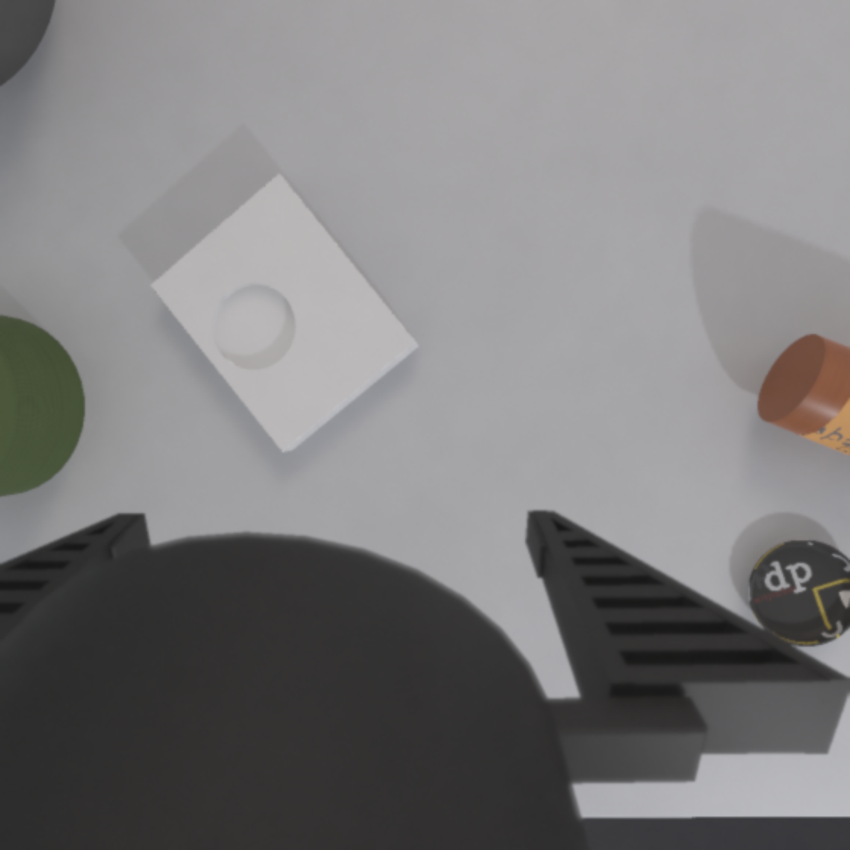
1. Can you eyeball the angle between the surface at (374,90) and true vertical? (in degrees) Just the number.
90
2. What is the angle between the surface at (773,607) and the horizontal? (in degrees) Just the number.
0
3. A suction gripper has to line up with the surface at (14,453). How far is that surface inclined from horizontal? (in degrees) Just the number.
90
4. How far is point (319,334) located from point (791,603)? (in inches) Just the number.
10.4
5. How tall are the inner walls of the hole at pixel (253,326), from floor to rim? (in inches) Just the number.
0.2
